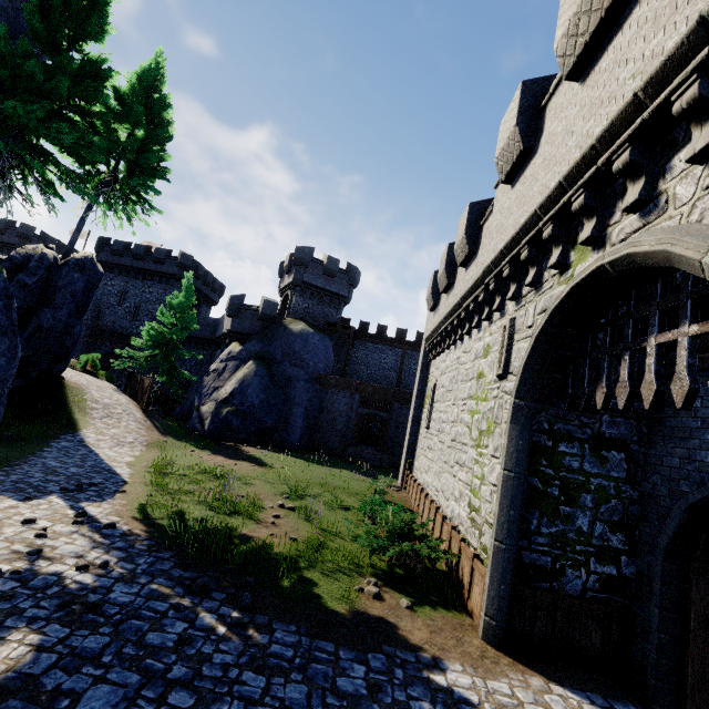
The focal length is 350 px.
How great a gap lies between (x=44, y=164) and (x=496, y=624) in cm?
2081

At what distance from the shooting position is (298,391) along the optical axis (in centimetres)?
2708

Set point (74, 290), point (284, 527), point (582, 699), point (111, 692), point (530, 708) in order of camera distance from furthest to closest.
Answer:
point (74, 290) > point (284, 527) > point (582, 699) > point (530, 708) > point (111, 692)

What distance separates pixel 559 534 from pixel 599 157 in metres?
6.77

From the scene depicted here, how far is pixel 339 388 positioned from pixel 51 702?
79.4 feet

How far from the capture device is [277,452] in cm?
2223

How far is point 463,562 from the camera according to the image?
8.54m

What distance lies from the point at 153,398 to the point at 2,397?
56.8 feet

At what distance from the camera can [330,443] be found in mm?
27328

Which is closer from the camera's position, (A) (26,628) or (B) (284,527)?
(A) (26,628)

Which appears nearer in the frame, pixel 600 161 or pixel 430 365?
pixel 600 161

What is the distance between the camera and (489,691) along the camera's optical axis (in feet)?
17.5

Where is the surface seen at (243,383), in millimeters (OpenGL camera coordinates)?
(-8058, -2125, -25656)

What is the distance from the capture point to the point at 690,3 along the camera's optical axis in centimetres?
399

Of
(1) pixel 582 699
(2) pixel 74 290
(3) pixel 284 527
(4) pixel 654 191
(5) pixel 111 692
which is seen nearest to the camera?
(5) pixel 111 692

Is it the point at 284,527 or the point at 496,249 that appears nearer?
the point at 496,249

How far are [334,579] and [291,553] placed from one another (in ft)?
4.64

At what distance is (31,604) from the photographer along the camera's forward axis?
17.1 feet

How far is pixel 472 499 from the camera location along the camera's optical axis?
9.18 m

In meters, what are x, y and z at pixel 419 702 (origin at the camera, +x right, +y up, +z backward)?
(0.89, -4.77, -4.85)

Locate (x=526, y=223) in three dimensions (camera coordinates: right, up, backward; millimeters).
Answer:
(3747, 2855, -7711)

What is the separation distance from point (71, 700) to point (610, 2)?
11.5 meters

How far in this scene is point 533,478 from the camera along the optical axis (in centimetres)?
717
